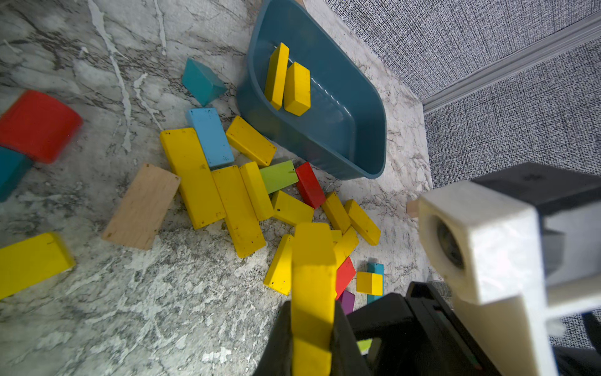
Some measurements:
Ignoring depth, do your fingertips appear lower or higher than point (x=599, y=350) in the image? In the image, the fingertips appear higher than point (x=599, y=350).
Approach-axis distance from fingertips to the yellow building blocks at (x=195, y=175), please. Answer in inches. Looks like 4.7in.
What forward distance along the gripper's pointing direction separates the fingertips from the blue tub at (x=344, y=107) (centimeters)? Something like 34.9cm.
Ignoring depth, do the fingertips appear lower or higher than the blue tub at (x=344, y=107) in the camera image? In the camera image, the fingertips appear lower than the blue tub at (x=344, y=107).
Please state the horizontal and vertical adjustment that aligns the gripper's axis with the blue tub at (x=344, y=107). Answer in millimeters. It's 70mm to the right and 42mm up in the gripper's frame.
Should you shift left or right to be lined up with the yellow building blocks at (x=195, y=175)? Left!
